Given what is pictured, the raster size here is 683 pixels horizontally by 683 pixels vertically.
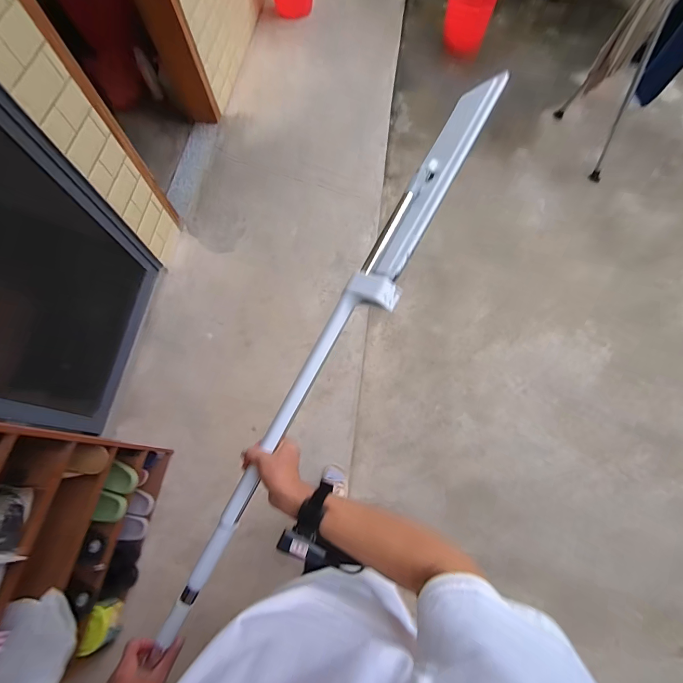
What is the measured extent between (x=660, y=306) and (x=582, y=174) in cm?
99.0

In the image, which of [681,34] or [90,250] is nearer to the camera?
[90,250]

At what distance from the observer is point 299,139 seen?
225.2 cm

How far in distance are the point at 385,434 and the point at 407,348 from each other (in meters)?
0.450

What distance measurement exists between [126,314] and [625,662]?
2.521 metres

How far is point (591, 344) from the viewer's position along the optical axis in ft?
5.767

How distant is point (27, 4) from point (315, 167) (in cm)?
139.3

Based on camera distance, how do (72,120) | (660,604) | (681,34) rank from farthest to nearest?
(681,34), (660,604), (72,120)

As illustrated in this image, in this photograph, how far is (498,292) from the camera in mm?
1891

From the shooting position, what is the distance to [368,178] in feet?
6.895

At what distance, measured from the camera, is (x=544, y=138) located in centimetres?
215.9

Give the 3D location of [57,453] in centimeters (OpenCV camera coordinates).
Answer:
(-76.0, 30.0, 92.2)

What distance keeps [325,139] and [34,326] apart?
6.262ft

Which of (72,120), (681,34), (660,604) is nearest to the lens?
(72,120)

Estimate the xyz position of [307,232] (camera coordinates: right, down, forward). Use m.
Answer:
(-0.189, -0.617, 1.945)

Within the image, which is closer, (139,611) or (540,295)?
(139,611)

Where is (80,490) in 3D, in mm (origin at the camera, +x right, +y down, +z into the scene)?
(-799, 458, 1057)

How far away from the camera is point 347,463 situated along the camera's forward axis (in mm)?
1541

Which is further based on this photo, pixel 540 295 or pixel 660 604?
pixel 540 295

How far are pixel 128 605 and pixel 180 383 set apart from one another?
918 millimetres

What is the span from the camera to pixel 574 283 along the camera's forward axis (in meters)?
1.846

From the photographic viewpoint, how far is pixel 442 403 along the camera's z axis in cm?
163.7

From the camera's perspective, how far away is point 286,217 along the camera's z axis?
1999 mm
